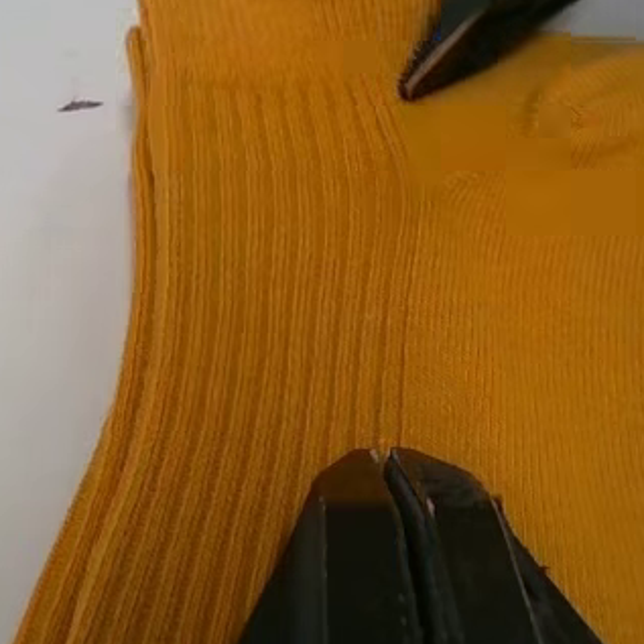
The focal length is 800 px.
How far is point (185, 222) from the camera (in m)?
0.114
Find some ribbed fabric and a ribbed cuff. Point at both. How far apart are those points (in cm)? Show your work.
Ribbed fabric: at (476, 275), depth ≈ 11.8 cm
Ribbed cuff: at (348, 13), depth ≈ 13.3 cm
Gap across the image ≈ 5.0 cm
Depth gap = 13.3 - 11.8 = 1.5 cm
Total distance = √(gap across the image² + depth gap²) = √(5.0² + 1.5²) = 5.2 cm
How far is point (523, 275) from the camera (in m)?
0.118
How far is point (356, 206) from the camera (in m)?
0.120
